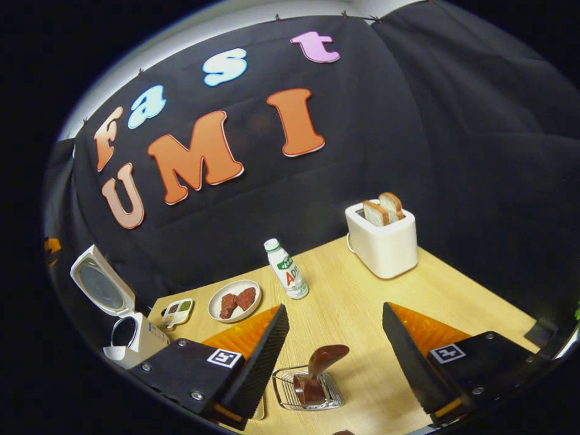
Q: Any idea how far the spot at <226, 175> is from the spot at <265, 261> (inches)? Just the number.
A: 17
Q: Work out how far the spot at <226, 175> is from the camera's viewpoint. (in inches) Just the number.
A: 28
Q: How far does the spot at <325, 335> lie from the point of view of this shot (inches)? Just the number.
A: 14
Q: Which is more close to camera, the spot at <265, 261> or the spot at <216, 337>?
A: spot at <216, 337>
